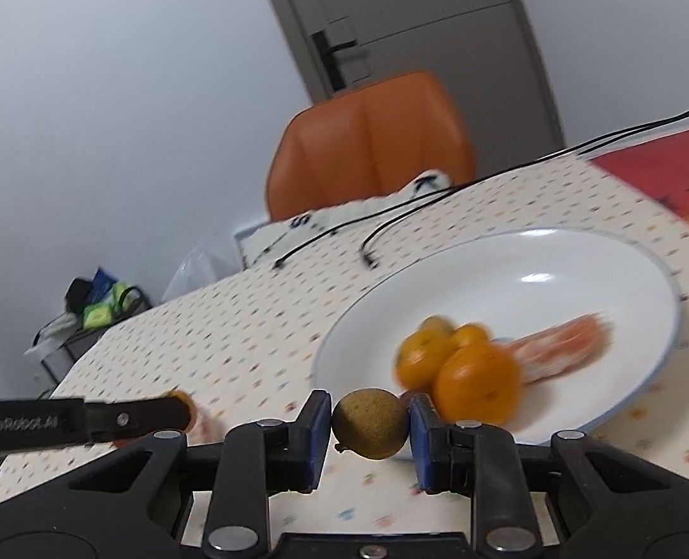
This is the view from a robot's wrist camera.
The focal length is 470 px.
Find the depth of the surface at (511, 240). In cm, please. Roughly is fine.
I'd say 32 cm.
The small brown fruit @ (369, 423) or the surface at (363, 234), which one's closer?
The small brown fruit @ (369, 423) is closest.
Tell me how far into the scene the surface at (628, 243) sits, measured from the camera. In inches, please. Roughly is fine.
It's 10 in away.
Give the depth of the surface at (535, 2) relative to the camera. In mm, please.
That's 1358 mm.
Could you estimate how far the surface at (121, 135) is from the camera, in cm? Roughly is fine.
About 170 cm.
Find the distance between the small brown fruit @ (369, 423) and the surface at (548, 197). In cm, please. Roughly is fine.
My estimate is 41 cm.
